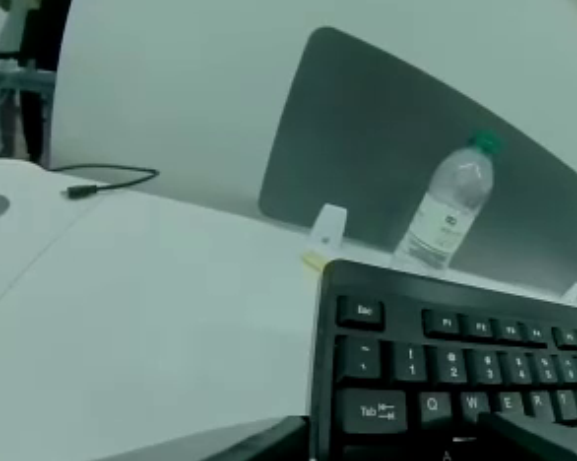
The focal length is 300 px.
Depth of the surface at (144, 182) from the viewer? About 47.3 cm.
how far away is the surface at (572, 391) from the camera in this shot About 8.5 cm.
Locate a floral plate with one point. Not in frame.
